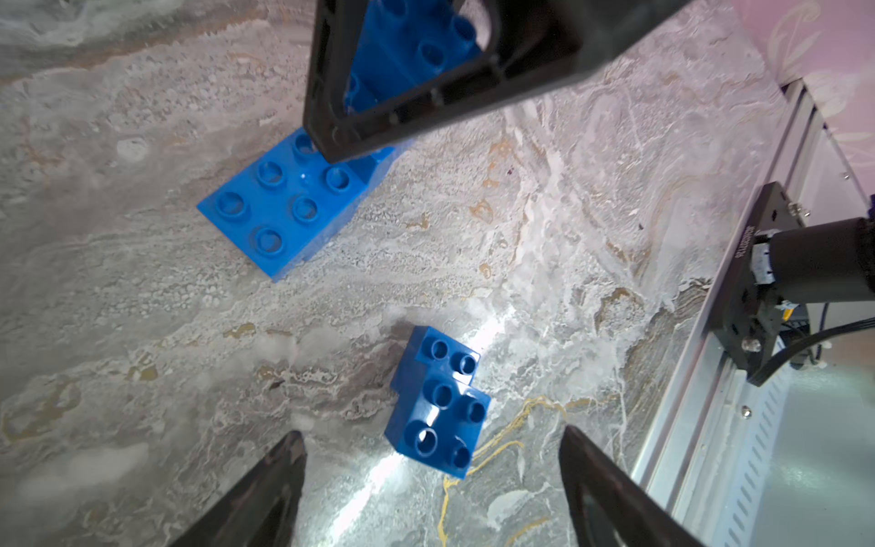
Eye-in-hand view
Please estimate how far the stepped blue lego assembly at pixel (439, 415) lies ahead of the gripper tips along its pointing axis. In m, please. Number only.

0.02

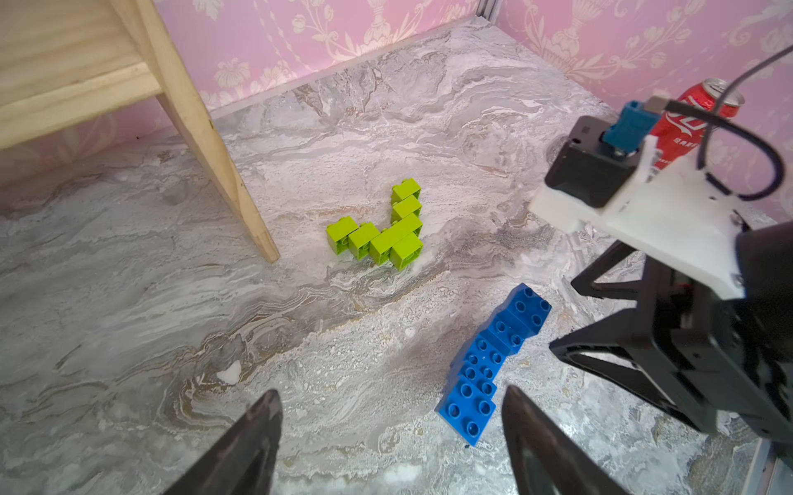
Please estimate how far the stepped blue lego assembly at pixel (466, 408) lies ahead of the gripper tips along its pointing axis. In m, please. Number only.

0.07

